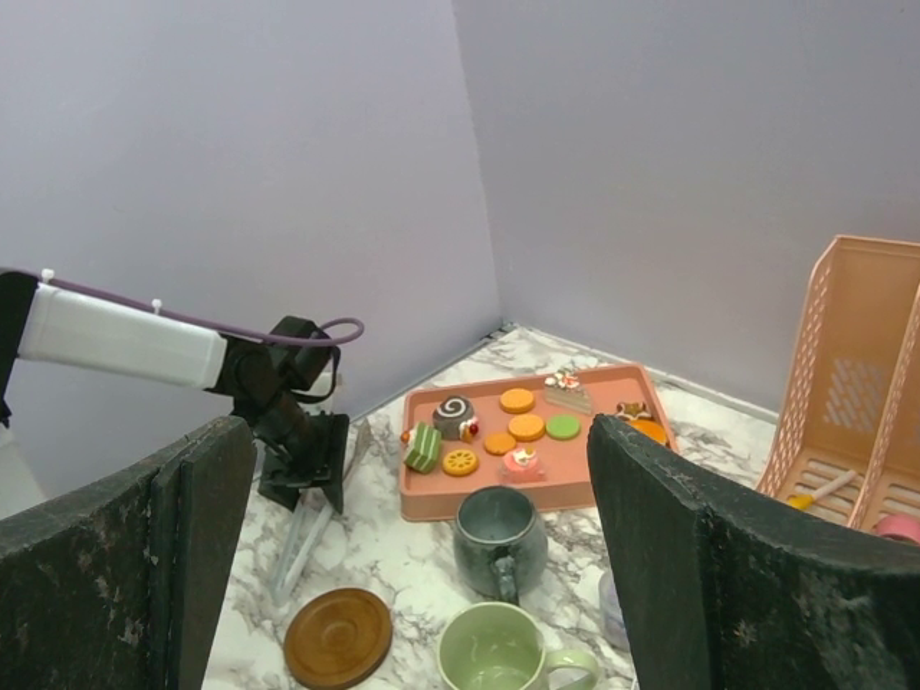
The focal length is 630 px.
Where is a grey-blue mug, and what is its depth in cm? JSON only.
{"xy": [499, 539], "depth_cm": 61.6}
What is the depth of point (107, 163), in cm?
69.0
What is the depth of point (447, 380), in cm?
100.5
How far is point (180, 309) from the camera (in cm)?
79.1
